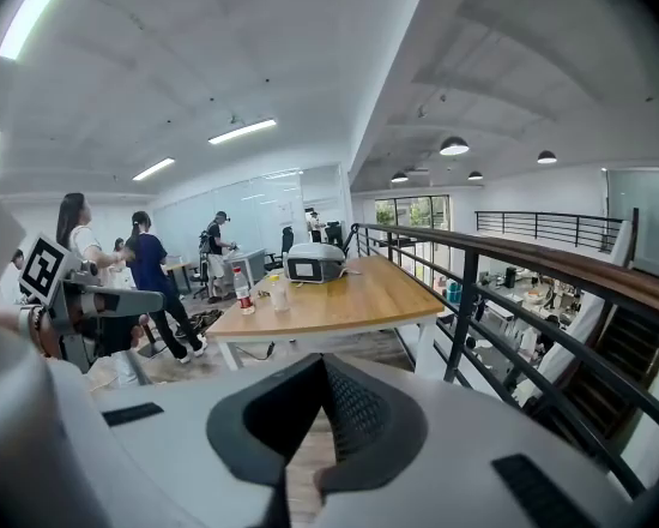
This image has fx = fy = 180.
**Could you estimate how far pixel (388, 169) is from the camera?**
It's 583.8 centimetres away.

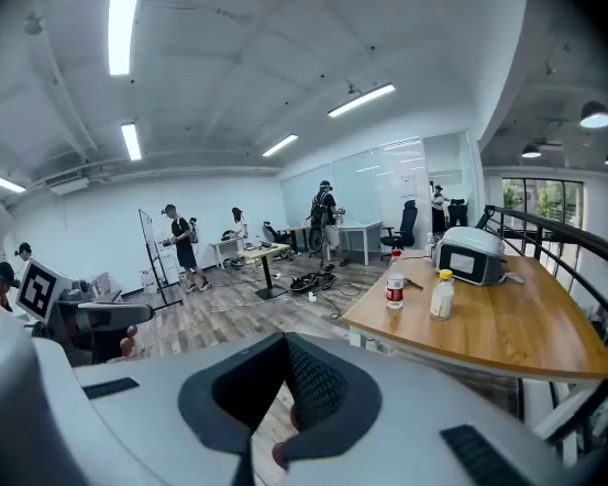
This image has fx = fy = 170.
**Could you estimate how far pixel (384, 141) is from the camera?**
It's 327.1 centimetres away.

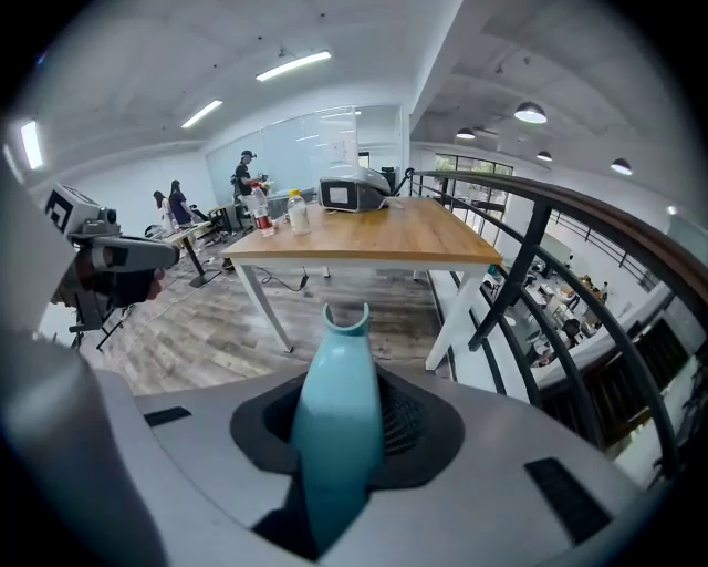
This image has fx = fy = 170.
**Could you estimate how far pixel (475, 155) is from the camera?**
It's 419.2 centimetres away.

